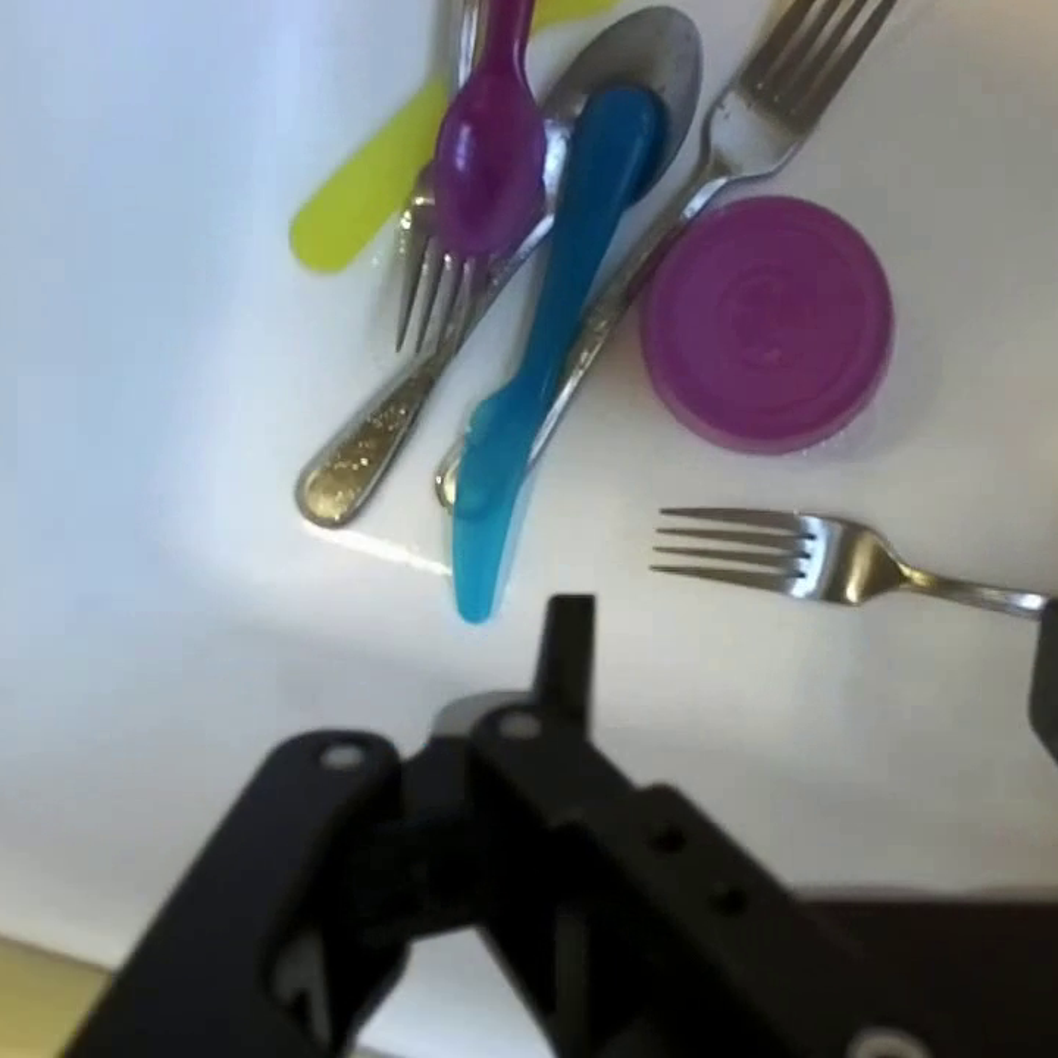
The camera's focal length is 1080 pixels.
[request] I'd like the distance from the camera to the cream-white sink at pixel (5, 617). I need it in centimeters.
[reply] 29.1 centimeters
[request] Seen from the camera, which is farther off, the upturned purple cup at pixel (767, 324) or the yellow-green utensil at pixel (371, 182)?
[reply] The yellow-green utensil
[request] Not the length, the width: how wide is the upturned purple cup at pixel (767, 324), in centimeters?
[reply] 6.0 centimeters
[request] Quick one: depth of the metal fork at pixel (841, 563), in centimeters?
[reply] 33.6 centimeters
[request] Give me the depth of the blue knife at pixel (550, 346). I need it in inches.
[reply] 13.3 inches
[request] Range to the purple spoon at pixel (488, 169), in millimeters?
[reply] 321 millimeters
